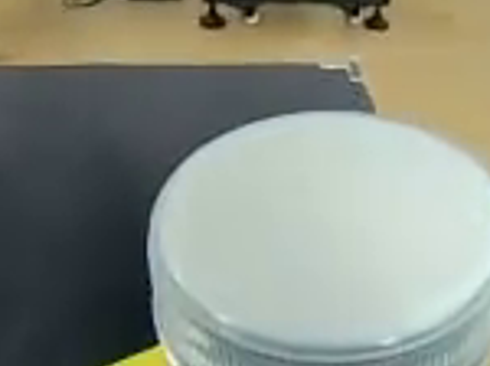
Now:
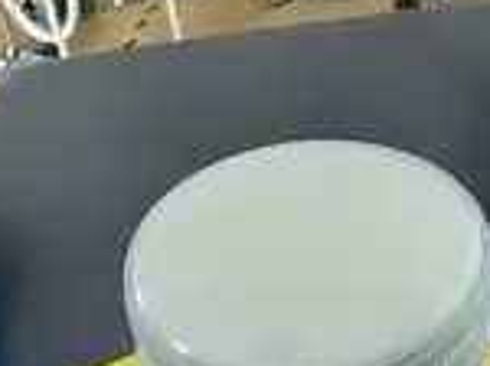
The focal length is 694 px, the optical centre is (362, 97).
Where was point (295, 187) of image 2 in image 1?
moved
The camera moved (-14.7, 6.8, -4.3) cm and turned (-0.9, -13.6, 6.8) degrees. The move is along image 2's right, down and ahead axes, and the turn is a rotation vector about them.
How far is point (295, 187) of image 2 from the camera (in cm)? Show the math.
Match in image 1: it moved, so can't triangulate
Depth: about 8.5 cm
